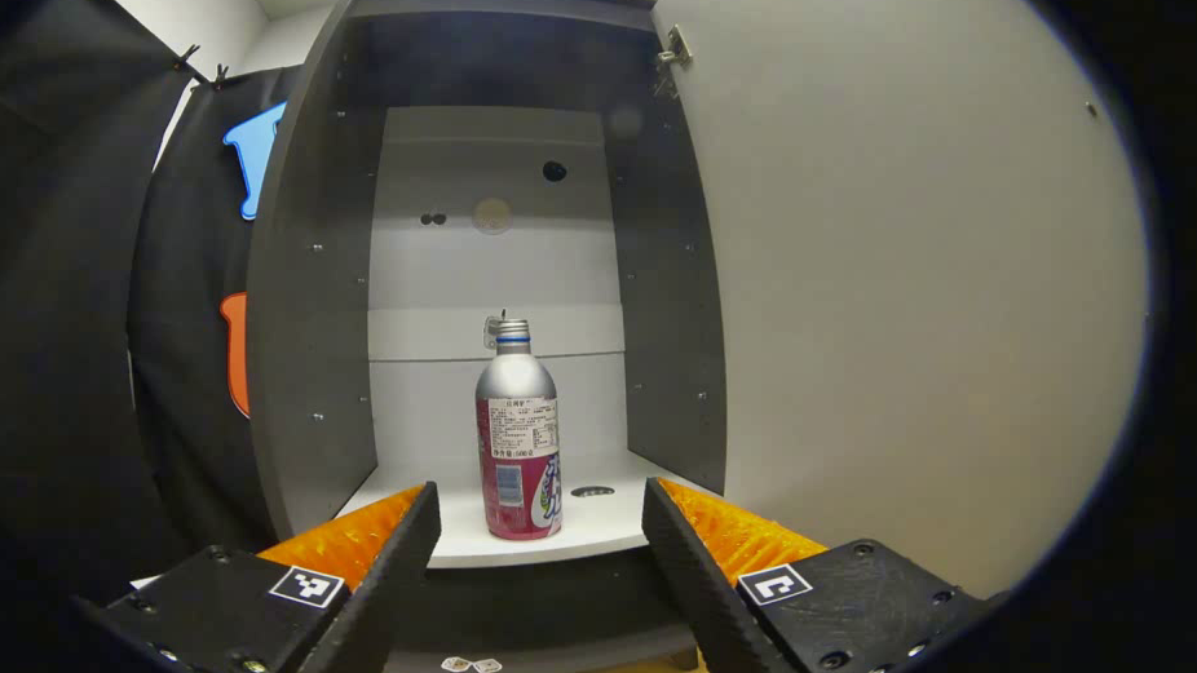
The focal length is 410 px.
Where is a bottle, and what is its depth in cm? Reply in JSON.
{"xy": [517, 408], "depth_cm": 28.4}
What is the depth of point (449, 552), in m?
0.253
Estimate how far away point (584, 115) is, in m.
0.614
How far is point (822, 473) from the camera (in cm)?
19.1
